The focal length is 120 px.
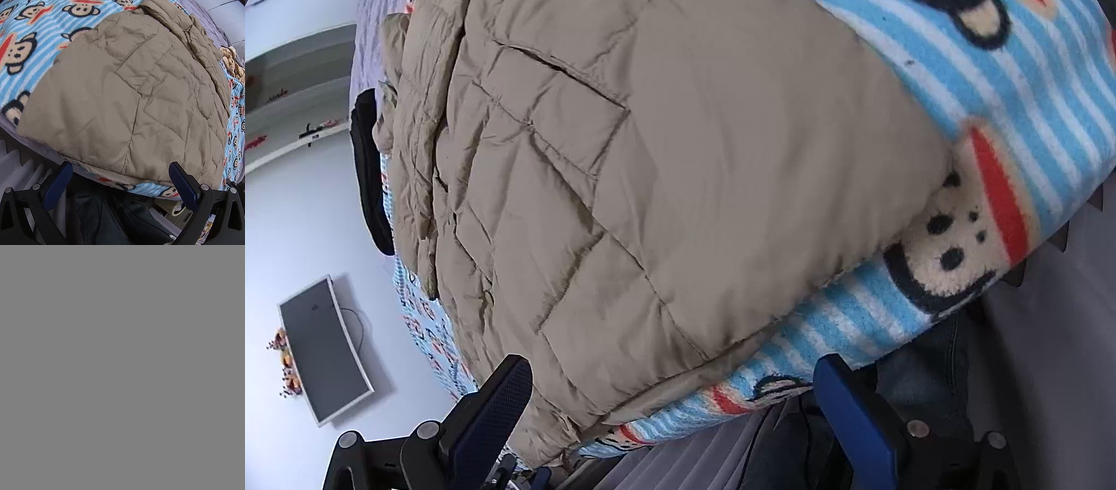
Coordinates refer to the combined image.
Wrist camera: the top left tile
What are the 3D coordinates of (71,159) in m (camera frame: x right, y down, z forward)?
(-0.053, 0.039, 0.109)

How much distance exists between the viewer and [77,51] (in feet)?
0.34

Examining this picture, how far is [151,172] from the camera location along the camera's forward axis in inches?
5.25

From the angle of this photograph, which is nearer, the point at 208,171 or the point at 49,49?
the point at 49,49

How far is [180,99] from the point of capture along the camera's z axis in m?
0.16

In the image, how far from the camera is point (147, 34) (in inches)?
5.75

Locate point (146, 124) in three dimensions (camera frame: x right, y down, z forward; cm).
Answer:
(2.7, 0.2, 13.3)

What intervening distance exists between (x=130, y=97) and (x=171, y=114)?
0.204 feet

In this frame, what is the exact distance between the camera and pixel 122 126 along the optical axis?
0.12 meters

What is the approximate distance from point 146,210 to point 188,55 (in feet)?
1.71

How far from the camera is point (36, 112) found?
8.2cm

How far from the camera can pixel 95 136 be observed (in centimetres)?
10.6

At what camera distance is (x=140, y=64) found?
0.456 ft

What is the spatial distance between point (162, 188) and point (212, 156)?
0.16m

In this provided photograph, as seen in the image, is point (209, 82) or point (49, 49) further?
point (209, 82)

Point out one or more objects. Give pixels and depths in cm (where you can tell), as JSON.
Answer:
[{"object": "tan quilted jacket", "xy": [129, 105], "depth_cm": 12.7}, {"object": "monkey-print striped blanket", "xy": [15, 49]}]

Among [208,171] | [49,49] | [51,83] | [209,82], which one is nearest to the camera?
[51,83]

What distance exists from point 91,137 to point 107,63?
0.275 feet
